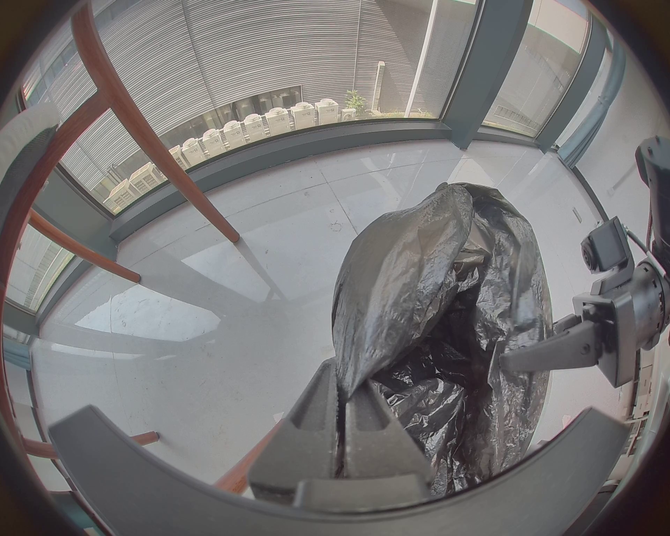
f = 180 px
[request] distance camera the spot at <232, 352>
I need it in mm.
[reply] 321 mm
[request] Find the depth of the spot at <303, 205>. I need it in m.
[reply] 0.46 m
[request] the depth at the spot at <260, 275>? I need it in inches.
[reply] 15 in
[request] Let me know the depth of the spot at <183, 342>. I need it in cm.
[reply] 32 cm
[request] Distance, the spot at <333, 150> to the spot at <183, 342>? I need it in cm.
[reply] 70 cm
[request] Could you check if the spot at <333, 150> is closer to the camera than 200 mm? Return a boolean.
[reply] False
